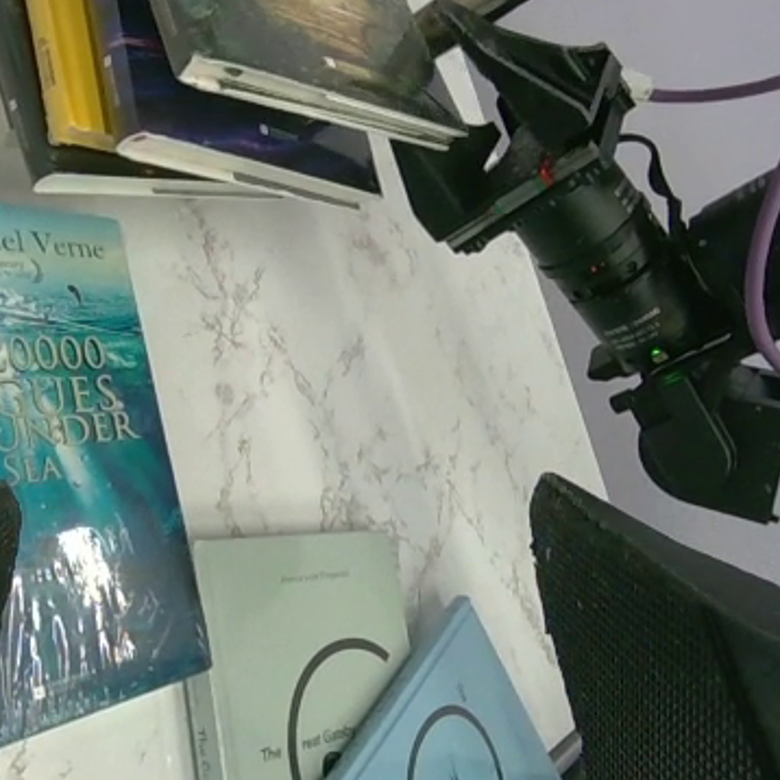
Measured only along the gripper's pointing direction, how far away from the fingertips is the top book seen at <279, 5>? 0.237 meters
